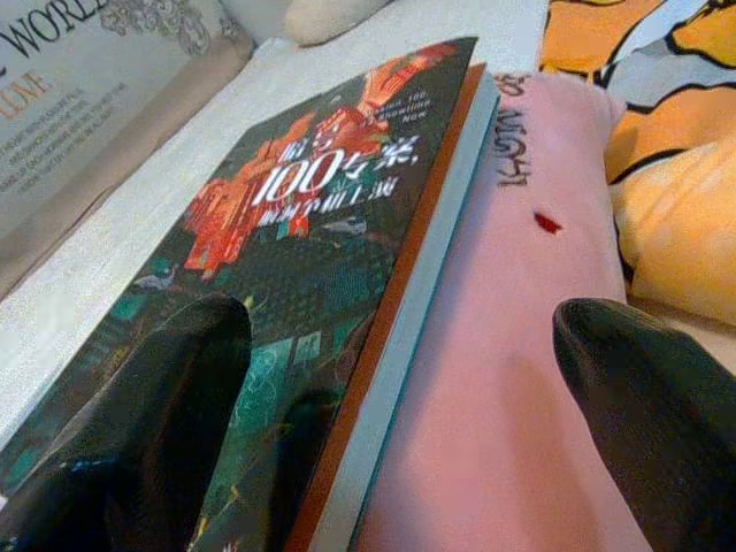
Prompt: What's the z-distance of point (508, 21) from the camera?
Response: 55.3 centimetres.

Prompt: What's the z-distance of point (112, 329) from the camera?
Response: 19.9 centimetres.

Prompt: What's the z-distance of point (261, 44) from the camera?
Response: 124.6 centimetres.

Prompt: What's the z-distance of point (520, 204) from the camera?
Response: 16.7 centimetres.

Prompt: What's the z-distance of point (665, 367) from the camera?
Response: 6.8 centimetres.

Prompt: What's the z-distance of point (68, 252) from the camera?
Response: 74.5 centimetres.

